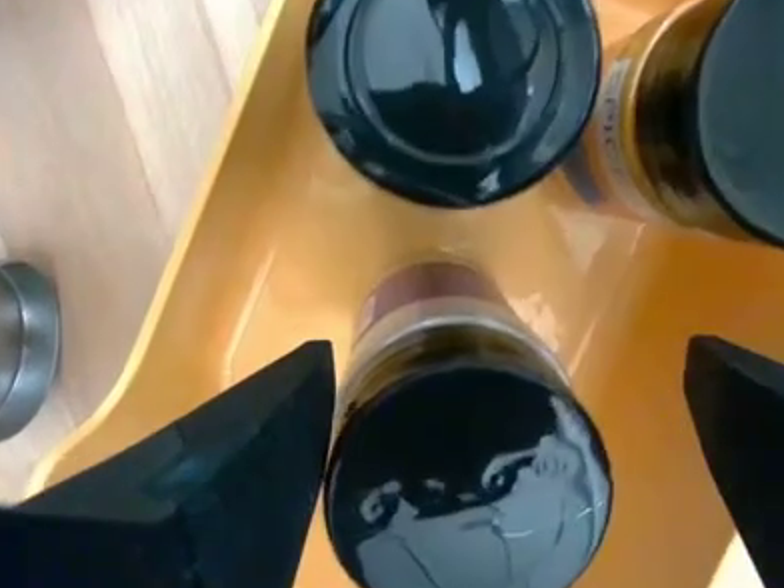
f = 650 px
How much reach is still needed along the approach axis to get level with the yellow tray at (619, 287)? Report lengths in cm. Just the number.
10.1
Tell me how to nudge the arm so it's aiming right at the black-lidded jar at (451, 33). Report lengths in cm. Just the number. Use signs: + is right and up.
(-0.9, +5.4)
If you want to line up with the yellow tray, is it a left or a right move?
right
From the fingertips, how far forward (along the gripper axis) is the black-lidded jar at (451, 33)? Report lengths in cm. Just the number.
0.7
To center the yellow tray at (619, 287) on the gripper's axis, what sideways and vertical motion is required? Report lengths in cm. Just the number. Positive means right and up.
(+4.8, -2.5)
